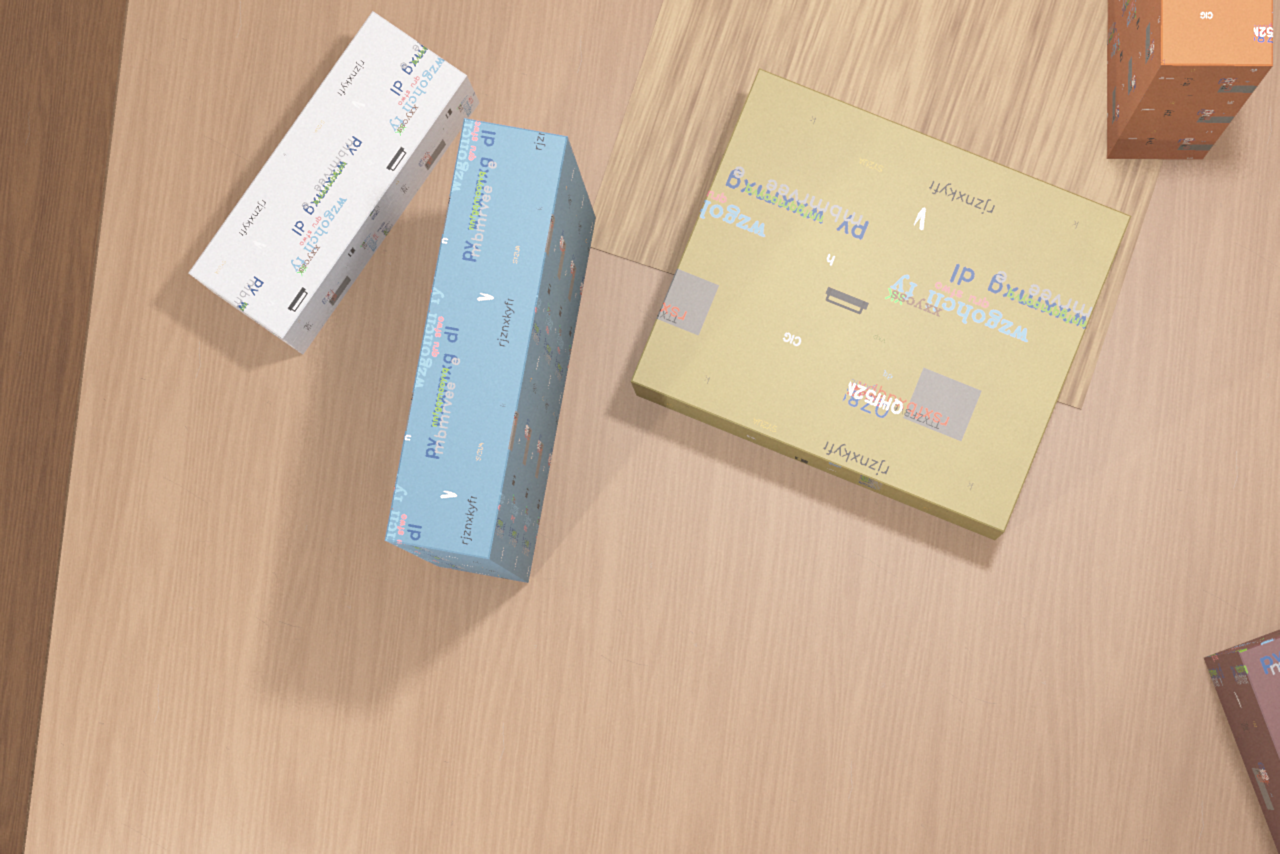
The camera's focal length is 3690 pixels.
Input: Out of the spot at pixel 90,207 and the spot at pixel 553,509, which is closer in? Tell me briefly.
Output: The spot at pixel 553,509 is in front.
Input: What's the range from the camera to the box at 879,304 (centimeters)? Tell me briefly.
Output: It's roughly 199 centimetres from the lens.
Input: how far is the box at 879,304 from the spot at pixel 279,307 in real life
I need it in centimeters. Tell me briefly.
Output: approx 32 centimetres
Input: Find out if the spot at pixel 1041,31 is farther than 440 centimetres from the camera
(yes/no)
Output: no
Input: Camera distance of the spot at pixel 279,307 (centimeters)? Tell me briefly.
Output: I'd estimate 200 centimetres.
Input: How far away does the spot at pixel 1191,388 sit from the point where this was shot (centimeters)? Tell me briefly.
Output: I'd say 206 centimetres.
